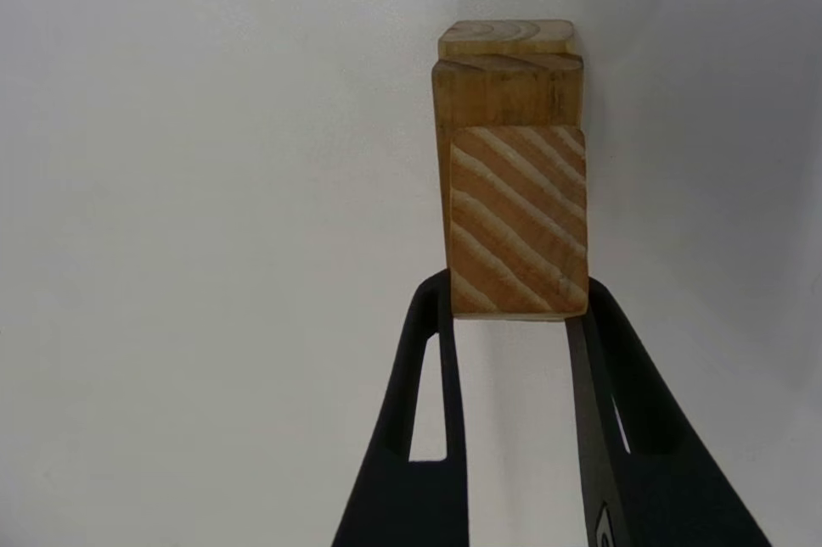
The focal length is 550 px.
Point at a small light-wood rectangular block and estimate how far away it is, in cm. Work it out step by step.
Location: (518, 187)
Opposite edges: (516, 127), (518, 317)
Size in the image = sqrt((518 - 516)**2 + (317 - 127)**2) = 190 px
Actual size ~ 3.3 cm
Depth = focal length * actual size / size in the image = 550 * 3.3 / 190 = 9.6 cm
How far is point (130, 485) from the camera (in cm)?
29.4
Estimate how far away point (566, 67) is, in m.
0.09
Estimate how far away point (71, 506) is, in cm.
31.8
